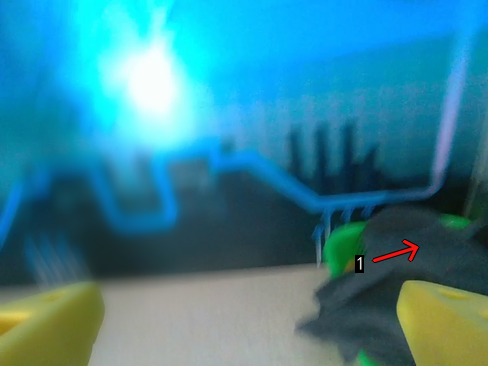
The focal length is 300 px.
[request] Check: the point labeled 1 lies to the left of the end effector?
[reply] Nope
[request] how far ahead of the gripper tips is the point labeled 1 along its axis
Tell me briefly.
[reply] Something like 9.0 inches.
